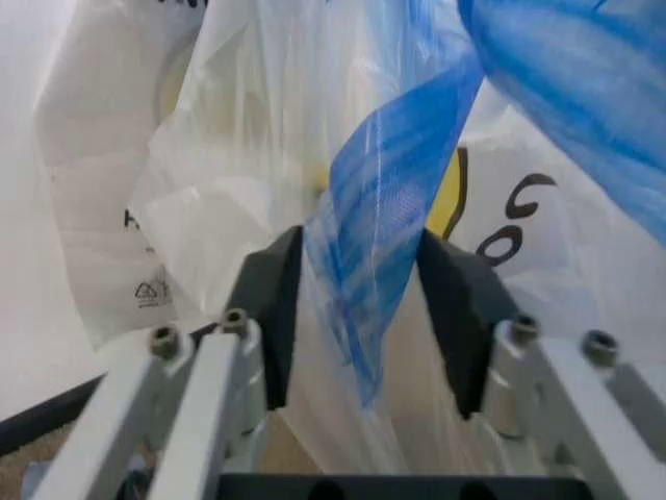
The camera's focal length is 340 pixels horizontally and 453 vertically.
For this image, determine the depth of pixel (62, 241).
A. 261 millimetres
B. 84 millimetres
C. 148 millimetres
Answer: A
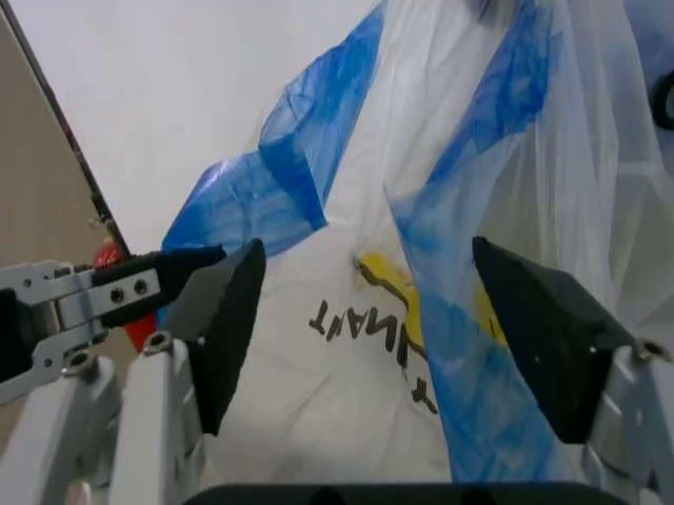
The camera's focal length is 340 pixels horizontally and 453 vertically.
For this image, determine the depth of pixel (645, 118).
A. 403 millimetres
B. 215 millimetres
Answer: B
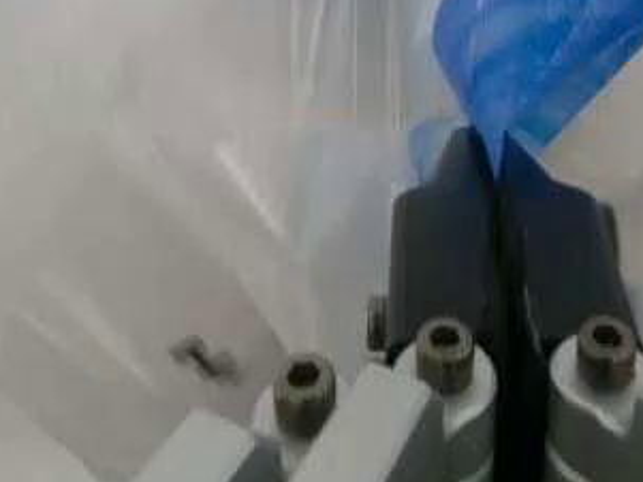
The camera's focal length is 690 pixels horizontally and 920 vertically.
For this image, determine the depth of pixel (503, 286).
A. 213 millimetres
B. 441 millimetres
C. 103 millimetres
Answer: C
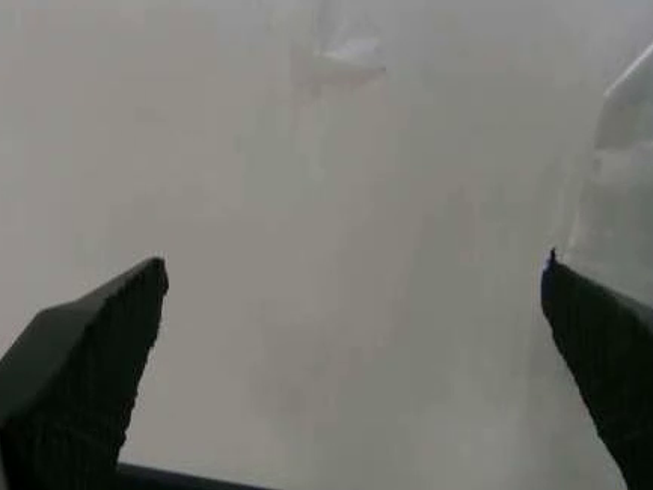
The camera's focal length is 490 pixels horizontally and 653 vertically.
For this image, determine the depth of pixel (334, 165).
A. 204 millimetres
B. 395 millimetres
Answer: B
